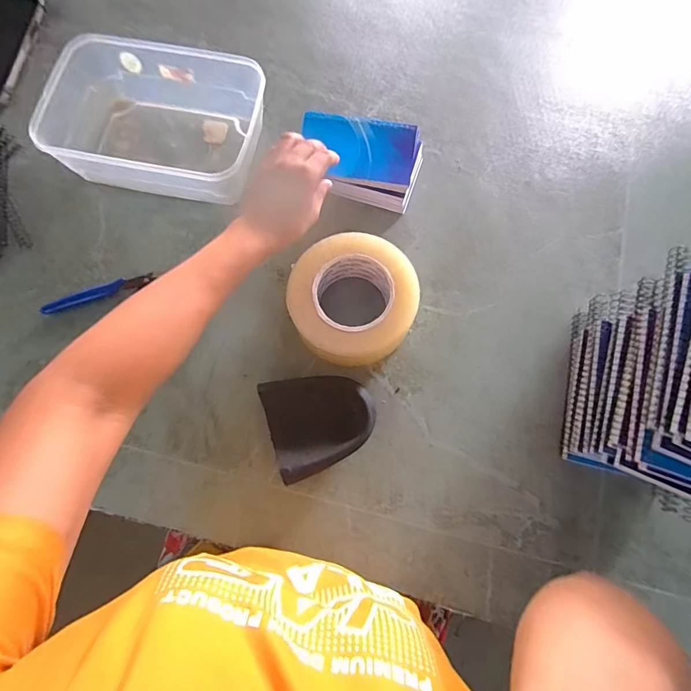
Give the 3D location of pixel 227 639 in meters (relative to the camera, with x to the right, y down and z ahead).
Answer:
(-0.066, 0.165, 0.237)

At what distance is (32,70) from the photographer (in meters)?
0.568

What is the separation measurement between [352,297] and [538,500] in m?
0.283

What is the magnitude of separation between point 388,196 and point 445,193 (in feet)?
0.254

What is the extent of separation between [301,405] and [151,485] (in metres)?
0.174

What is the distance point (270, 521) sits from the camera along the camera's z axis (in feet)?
1.373

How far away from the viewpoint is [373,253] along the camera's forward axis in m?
0.430

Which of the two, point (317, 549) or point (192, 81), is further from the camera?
point (192, 81)

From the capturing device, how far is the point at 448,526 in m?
0.415

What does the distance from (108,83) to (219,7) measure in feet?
0.673

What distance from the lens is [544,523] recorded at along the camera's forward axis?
1.359 ft

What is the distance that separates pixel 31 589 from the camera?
218 mm

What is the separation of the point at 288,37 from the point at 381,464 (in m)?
0.572

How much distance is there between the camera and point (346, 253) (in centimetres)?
43.2

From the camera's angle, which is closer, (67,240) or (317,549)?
(317,549)

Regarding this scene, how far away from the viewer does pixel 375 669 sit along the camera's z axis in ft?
0.801

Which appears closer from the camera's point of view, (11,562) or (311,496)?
(11,562)

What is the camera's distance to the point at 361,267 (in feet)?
1.477

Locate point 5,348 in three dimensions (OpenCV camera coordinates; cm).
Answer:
(-37.9, 0.3, 47.2)

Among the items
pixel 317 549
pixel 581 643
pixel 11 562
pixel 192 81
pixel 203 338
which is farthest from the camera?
pixel 192 81

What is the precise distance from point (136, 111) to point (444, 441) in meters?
0.552

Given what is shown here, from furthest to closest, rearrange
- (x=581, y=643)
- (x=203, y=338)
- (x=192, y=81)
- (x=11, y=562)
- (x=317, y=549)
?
(x=192, y=81) > (x=203, y=338) > (x=317, y=549) > (x=11, y=562) > (x=581, y=643)

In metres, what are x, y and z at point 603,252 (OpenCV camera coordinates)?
(0.297, -0.107, 0.488)
